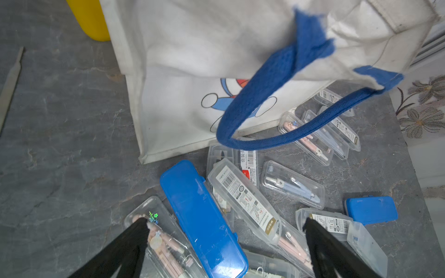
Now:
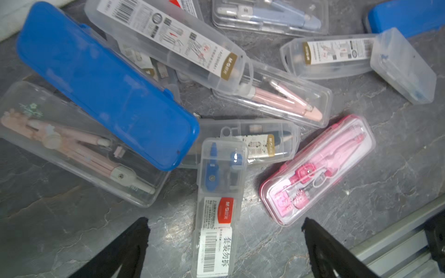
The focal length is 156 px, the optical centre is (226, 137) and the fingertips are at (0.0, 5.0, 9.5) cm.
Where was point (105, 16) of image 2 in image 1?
[218, 181]
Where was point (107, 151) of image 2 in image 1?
[183, 259]
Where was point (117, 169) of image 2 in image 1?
[182, 275]
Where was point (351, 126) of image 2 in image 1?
out of view
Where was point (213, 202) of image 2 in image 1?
out of view
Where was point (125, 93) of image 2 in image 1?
[213, 230]
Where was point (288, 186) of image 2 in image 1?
out of view
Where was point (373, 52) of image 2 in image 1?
[349, 231]
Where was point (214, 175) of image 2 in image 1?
out of view
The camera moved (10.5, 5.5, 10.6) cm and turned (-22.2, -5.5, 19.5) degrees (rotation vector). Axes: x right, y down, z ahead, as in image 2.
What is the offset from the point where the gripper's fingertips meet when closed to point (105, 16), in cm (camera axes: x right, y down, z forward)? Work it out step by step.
Same point in image 1: (218, 181)
Lens distortion: small
With the camera's turn undone = (218, 181) rotated by (22.2, 5.5, -19.5) degrees = (237, 118)
Shift in x = 237 - 105 = 132 px
Pixels from centre = 237 - 226 = 11 px
Depth = (focal length * move right - pixels from centre * move ahead) / shift = (156 * 10.5 - 11 * 10.6) / 132 = (1638 - 116.6) / 132 = 1521.4 / 132 = 11.5 cm
Right of the camera ~ -8.9 cm
Down from the camera ~ -8.4 cm
Offset = (right, down, depth) - fingertips = (-8.9, -8.4, 11.5) - (0.0, 5.0, 9.5) = (-8.9, -13.4, 2.0) cm
If I closed now, would that point be between the fingertips? no
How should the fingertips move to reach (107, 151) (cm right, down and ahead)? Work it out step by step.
Same point in image 1: (183, 259)
Lens distortion: small
With the camera's turn undone = (183, 259) rotated by (22.2, 5.5, -19.5) degrees = (231, 185)
Shift in x = 231 - 107 = 124 px
Pixels from centre = 231 - 226 = 5 px
Depth = (focal length * move right - pixels from centre * move ahead) / shift = (156 * 10.5 - 5 * 10.6) / 124 = (1638 - 53) / 124 = 1585 / 124 = 12.8 cm
Right of the camera = (x - centre x) * depth / focal length = (107 - 226) * 12.8 / 156 = -9.8 cm
Down from the camera = (y - centre y) * depth / focal length = (151 - 137) * 12.8 / 156 = 1.1 cm
Offset = (right, down, depth) - fingertips = (-9.8, 1.1, 12.8) - (0.0, 5.0, 9.5) = (-9.8, -3.9, 3.3) cm
If I closed now, would that point be between the fingertips? no
